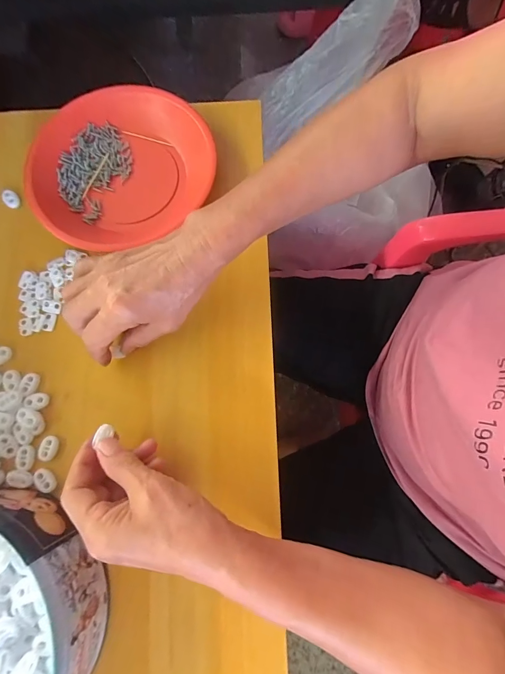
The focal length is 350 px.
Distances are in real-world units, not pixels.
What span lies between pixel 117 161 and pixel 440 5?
3.318ft

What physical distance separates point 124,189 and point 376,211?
0.367 m

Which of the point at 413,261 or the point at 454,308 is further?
the point at 413,261

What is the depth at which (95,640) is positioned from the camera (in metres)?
0.268

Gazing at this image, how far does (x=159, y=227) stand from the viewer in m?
0.362

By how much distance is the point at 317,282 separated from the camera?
19.28 inches

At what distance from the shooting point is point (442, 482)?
0.306 meters

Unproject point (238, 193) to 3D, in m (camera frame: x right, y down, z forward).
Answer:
(-0.011, -0.117, 0.283)

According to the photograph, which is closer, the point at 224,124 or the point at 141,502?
the point at 141,502

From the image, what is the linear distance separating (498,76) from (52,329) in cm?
40.9

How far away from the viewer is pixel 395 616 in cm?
23.8

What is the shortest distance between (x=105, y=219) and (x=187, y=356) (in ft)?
0.583

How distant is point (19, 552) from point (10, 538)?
12mm

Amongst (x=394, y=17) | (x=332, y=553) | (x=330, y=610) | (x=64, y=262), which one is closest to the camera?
(x=330, y=610)

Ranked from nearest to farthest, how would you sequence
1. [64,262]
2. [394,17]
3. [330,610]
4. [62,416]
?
[330,610] < [62,416] < [64,262] < [394,17]

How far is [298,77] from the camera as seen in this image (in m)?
0.480

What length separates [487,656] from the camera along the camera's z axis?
22.6 cm

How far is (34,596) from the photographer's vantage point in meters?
0.235

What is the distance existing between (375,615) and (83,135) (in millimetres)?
520

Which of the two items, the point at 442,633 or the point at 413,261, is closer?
the point at 442,633

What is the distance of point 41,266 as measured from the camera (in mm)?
364

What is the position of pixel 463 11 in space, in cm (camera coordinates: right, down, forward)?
(49.9, -76.8, 82.1)

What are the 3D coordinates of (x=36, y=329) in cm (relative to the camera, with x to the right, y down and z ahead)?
(-21.5, -0.7, 34.7)
